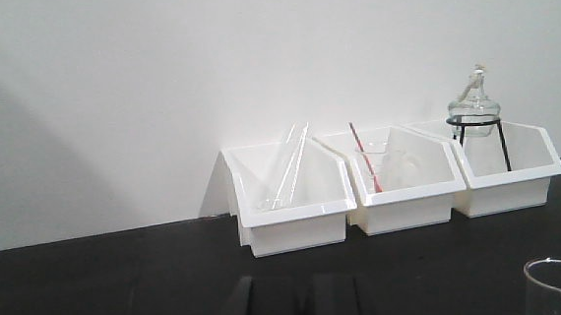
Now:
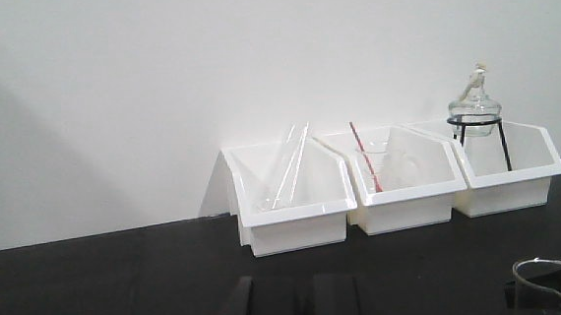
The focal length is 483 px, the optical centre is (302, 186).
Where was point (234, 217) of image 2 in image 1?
[234, 217]
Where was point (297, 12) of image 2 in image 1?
[297, 13]
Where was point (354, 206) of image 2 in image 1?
[354, 206]
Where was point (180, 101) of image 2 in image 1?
[180, 102]
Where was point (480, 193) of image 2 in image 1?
[480, 193]
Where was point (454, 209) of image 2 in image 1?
[453, 209]
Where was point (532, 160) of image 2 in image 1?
[532, 161]
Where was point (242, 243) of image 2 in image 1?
[242, 243]
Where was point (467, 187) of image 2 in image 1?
[467, 187]
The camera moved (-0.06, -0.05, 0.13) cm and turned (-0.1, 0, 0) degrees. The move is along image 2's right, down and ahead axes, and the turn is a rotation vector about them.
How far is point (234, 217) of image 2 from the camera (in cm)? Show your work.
Same point in image 1: (234, 217)
Lens distortion: small
Corrected for the turn = (234, 217) rotated by (0.1, 0, 0) degrees = (234, 216)
Parallax in y = 216 − 217 = -1 px, too small to triangulate
Depth by eye ≈ 80.2 cm
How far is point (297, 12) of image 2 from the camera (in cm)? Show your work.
Same point in image 1: (297, 13)
Lens distortion: small
Corrected for the turn = (297, 13) rotated by (0.1, 0, 0) degrees = (297, 12)
Parallax in x = 297 − 297 = 0 px, too small to triangulate
Depth by eye ≈ 77.6 cm
